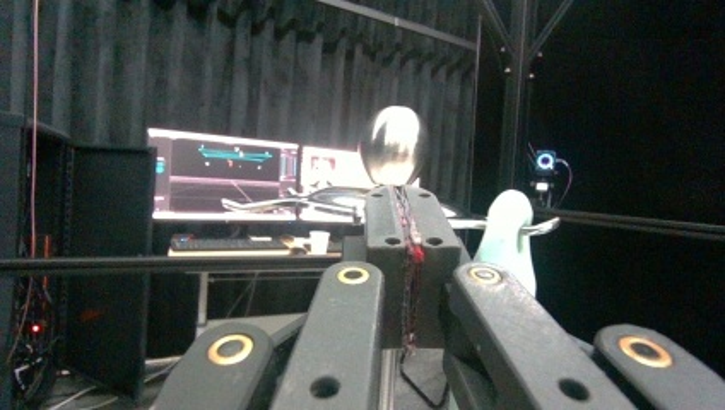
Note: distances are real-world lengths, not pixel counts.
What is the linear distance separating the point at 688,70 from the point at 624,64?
0.584ft

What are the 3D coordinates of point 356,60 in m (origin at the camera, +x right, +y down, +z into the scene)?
(-0.036, -0.853, 2.184)

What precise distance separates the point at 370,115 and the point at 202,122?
94.7cm

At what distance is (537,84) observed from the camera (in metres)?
1.479

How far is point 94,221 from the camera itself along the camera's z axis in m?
1.530

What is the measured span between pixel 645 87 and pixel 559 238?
56.0 centimetres

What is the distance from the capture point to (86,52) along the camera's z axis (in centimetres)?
162.2

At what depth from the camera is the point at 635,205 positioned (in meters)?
1.173

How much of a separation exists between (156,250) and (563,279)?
164.8cm

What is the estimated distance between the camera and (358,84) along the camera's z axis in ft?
7.231

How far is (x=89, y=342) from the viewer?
1569 millimetres

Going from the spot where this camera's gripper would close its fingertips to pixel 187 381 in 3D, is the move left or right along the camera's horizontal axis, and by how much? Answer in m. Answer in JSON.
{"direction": "left", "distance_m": 0.034}

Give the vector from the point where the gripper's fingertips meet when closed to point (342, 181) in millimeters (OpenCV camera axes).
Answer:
(-103, -113, 1647)

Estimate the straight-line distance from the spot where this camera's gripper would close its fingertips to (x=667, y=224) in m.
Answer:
1.261

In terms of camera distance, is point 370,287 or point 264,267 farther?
point 264,267

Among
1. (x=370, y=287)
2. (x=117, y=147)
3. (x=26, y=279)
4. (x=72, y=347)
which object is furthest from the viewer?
(x=72, y=347)

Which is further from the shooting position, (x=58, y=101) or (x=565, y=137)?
(x=58, y=101)

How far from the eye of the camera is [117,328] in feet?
4.916

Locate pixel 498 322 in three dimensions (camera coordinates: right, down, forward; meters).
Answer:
(0.022, 0.019, 0.061)

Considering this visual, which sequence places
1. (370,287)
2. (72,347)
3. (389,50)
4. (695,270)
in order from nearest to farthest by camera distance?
(370,287) < (695,270) < (72,347) < (389,50)

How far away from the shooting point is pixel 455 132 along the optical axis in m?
2.573

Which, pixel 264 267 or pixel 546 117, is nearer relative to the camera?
pixel 264 267

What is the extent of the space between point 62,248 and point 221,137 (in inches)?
33.01

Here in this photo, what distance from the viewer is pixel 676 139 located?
108.2 cm

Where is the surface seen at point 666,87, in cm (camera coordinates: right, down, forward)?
(91.0, -35.3, 110.5)

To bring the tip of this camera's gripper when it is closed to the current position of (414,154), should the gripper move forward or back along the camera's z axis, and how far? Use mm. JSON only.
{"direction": "forward", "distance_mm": 48}

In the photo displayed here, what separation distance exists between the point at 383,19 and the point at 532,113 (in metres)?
1.164
